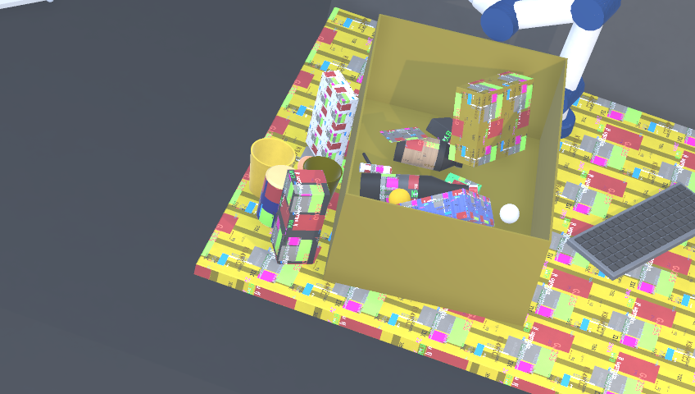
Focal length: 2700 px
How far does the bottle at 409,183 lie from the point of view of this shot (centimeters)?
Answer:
Somewhere near 532cm.
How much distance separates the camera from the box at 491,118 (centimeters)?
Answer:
Roughly 546cm from the viewpoint.
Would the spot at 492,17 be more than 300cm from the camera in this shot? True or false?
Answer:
True
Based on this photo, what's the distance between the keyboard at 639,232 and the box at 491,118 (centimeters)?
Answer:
I'd say 39cm.
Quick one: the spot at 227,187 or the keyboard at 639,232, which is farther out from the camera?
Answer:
The spot at 227,187 is farther.
